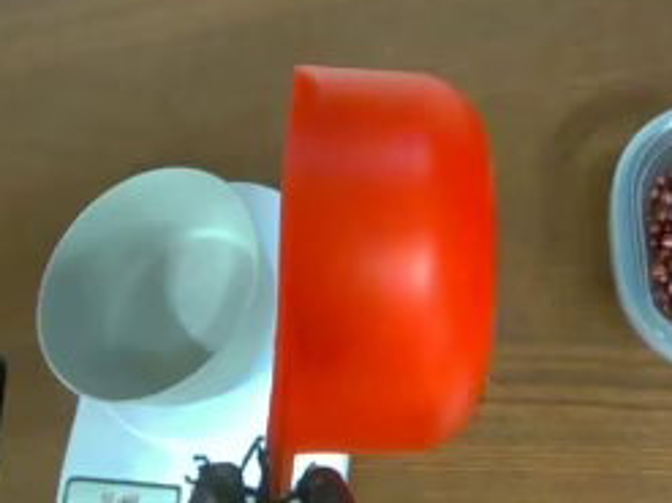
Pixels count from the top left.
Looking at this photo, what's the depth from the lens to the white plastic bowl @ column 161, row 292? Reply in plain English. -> Measured from the camera, the white plastic bowl @ column 161, row 292 is 46.2 cm away.
